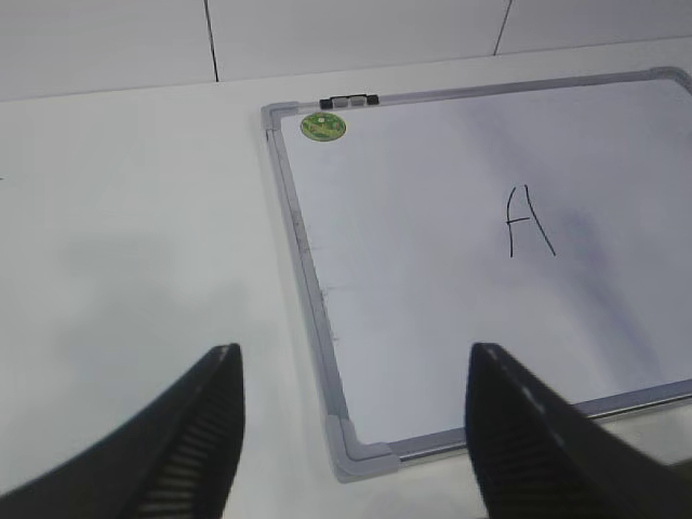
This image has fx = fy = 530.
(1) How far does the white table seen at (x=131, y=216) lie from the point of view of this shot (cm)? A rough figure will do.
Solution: 54
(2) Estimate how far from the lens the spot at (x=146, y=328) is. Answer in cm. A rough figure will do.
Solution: 46
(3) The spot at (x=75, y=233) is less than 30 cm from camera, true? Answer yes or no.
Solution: No.
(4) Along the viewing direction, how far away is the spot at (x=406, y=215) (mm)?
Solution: 561
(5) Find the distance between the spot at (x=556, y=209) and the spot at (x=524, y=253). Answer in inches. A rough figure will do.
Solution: 3
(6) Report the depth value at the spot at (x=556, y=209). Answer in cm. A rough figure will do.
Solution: 58
